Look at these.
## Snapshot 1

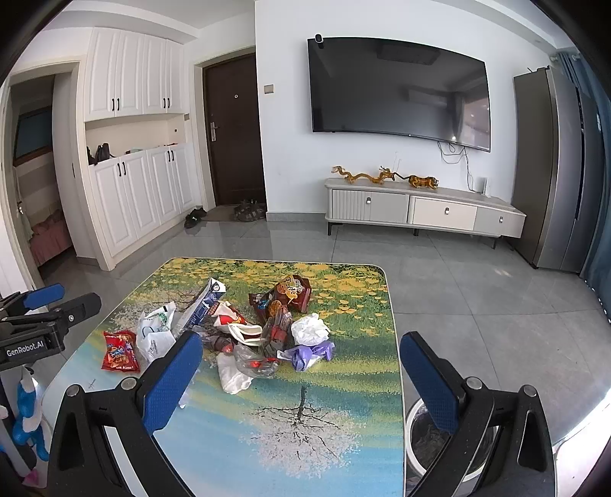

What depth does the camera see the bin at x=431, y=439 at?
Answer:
About 0.41 m
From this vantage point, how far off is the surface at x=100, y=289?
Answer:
About 1.35 m
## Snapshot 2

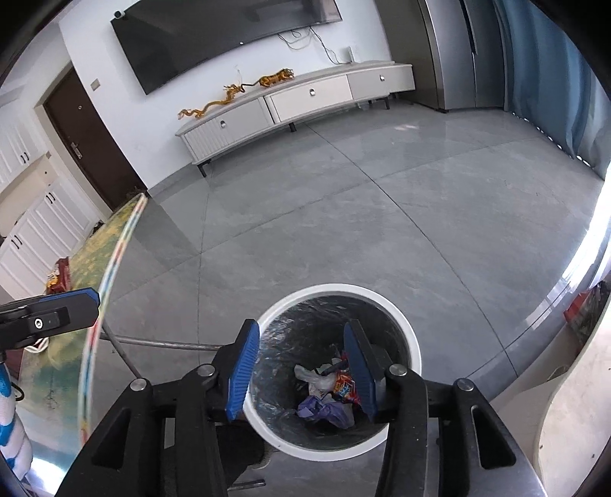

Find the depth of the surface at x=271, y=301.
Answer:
About 0.71 m
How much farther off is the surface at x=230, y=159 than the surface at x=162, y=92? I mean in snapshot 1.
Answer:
About 0.90 m
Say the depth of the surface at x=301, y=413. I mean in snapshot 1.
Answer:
About 0.24 m
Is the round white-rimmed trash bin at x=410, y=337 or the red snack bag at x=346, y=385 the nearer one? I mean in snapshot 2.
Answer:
The round white-rimmed trash bin
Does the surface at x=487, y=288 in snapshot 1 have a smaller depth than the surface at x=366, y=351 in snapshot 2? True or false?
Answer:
False
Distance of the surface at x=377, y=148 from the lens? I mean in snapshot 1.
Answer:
About 1.69 m
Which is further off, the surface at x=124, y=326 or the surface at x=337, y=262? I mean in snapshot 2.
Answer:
The surface at x=124, y=326
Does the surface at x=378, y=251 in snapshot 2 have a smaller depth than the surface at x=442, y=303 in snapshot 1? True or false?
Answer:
True
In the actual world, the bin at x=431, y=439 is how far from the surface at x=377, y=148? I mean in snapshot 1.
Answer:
About 1.92 m
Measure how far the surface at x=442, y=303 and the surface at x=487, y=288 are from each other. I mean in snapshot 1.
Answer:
About 0.42 m
